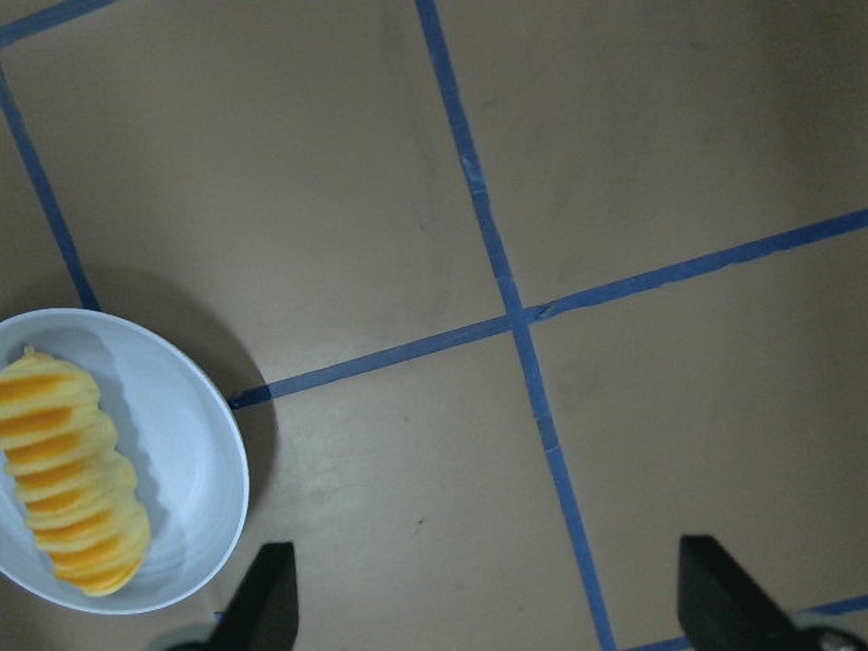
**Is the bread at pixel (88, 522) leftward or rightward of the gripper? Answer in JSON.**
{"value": "left"}

